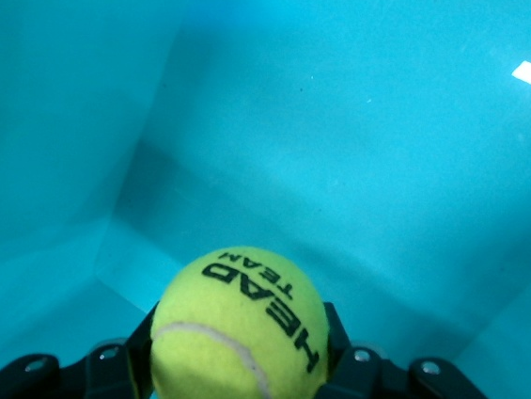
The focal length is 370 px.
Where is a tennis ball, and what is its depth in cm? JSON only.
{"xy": [239, 329], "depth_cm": 10.4}
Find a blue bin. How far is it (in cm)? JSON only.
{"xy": [358, 118], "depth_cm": 18.1}
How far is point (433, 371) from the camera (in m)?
0.102
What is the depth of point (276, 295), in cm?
11.4
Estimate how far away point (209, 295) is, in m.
0.111
